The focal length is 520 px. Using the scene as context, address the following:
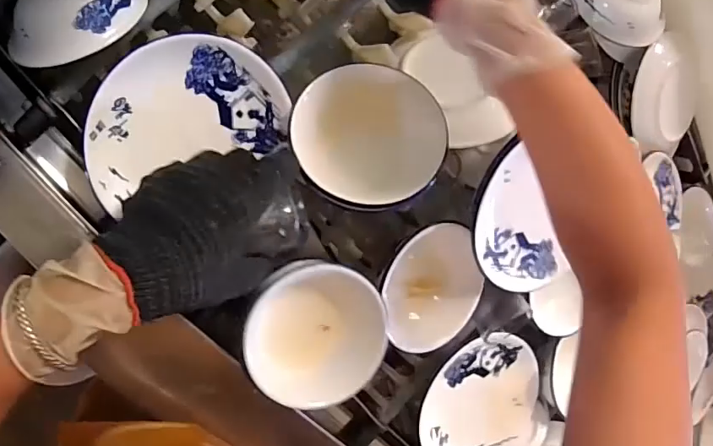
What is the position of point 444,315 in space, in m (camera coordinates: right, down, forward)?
(0.083, 0.086, 0.479)

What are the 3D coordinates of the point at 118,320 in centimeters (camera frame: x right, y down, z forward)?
(-12.8, 5.1, 25.6)

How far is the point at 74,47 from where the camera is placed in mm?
297

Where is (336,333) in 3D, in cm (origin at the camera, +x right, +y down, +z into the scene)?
(-1.6, 8.8, 40.8)

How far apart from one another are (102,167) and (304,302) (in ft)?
0.61

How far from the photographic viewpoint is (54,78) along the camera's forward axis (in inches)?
13.56

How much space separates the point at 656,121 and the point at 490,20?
338 millimetres

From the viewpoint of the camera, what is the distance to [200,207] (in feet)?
0.95

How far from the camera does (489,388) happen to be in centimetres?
51.6

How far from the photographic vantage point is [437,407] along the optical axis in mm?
488

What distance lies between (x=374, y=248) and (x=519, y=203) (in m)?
0.14

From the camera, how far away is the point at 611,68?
514mm

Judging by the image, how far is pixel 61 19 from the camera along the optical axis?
0.952 ft

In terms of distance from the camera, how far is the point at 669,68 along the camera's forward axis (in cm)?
49.8

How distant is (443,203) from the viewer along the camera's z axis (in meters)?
0.46
